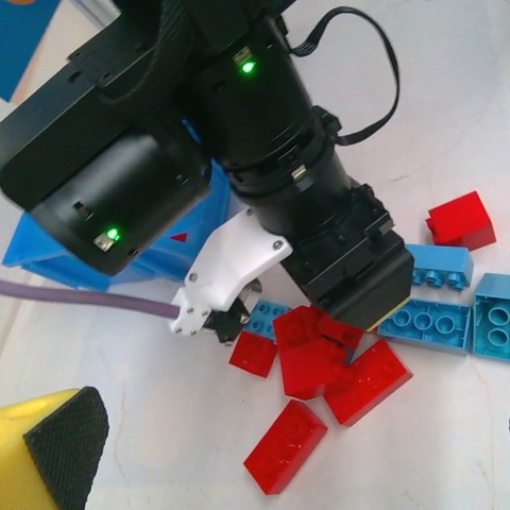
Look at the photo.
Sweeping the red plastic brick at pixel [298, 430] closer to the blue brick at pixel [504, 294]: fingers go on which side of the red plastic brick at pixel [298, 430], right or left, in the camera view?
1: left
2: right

1

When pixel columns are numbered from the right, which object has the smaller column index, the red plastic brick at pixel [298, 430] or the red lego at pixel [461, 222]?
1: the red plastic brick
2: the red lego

2

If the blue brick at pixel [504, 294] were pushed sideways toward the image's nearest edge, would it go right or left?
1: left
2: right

2

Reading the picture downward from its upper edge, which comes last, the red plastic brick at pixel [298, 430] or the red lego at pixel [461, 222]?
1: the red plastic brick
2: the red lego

1

